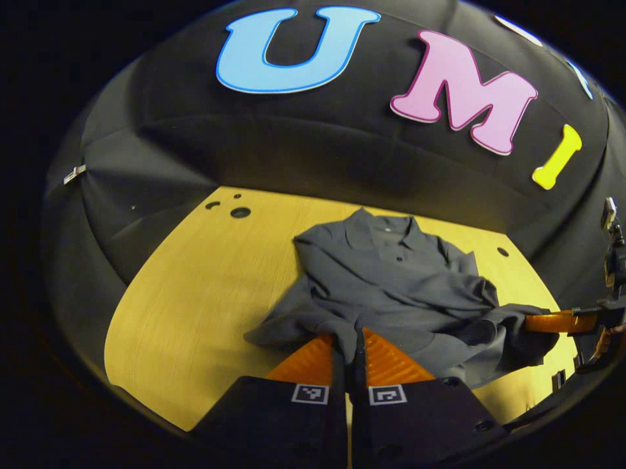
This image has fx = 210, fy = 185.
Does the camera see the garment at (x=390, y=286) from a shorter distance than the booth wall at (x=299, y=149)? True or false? True.
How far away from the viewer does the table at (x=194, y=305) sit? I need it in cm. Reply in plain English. In camera coordinates, the table at (x=194, y=305) has a depth of 29.0 centimeters.
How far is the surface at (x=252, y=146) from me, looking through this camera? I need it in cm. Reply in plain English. Measured from the camera, the surface at (x=252, y=146) is 45.6 centimeters away.
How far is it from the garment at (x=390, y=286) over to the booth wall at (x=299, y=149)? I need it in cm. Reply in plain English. A straight line from the garment at (x=390, y=286) to the booth wall at (x=299, y=149) would be 38.9 centimeters long.
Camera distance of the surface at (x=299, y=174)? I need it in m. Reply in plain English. The surface at (x=299, y=174) has a depth from the camera of 0.524 meters.
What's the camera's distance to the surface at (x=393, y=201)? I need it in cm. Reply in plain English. The surface at (x=393, y=201) appears at a camera distance of 55.2 centimeters.
